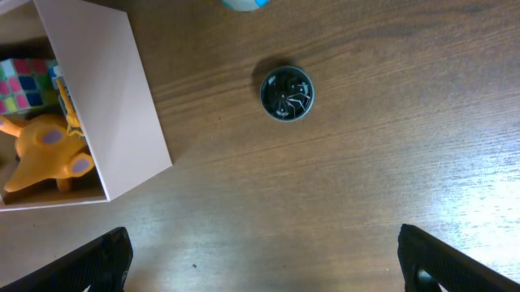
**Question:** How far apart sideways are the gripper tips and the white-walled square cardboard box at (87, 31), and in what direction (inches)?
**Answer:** Just about 6.4 inches left.

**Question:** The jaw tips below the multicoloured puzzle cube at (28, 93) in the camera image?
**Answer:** Yes.

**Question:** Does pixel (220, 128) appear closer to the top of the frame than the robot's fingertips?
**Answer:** Yes.

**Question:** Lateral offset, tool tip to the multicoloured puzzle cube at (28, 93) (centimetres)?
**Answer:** About 27.2 centimetres left, I think.

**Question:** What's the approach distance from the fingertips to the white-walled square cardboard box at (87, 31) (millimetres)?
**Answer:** Looks like 198 millimetres.

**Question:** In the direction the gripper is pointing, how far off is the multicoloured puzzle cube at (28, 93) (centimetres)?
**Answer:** 23.0 centimetres ahead.

